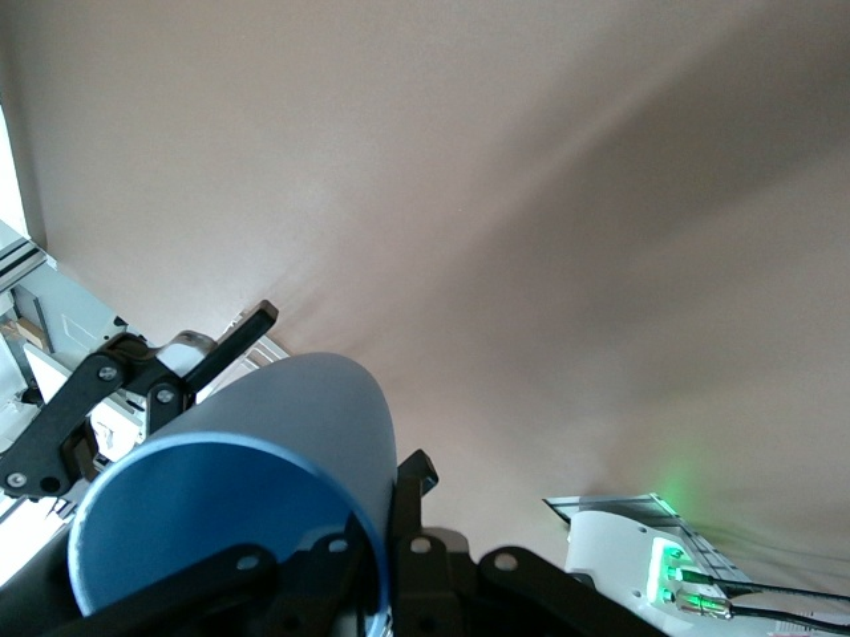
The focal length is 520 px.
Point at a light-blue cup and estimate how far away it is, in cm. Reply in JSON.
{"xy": [284, 454], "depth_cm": 11.9}
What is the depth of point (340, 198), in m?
0.50
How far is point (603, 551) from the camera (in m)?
0.65
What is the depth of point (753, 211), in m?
0.33
